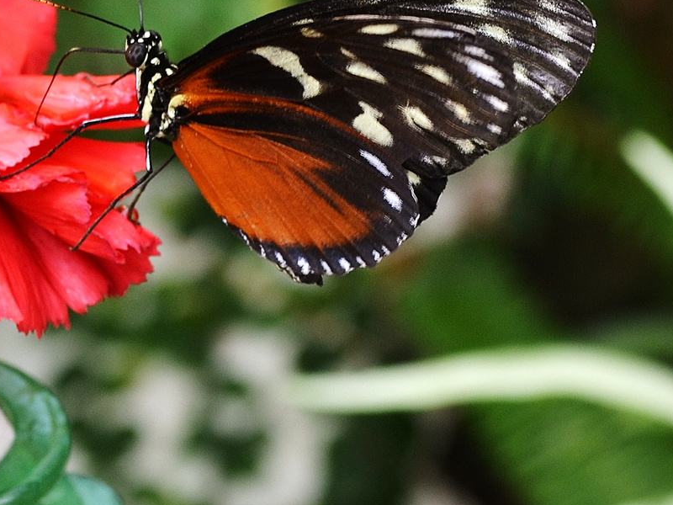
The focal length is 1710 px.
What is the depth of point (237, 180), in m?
0.211
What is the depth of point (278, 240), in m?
0.204
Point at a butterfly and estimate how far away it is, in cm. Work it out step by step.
Position in the image: (351, 105)
Opposite edges: (34, 162), (589, 43)
Apparent size = √((589 - 34)² + (162 - 43)²) = 568 px
Actual size ≈ 6.5 cm
Depth = focal length · actual size / apparent size = 1710 · 6.5 / 568 = 19.6 cm
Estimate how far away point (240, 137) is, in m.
0.207
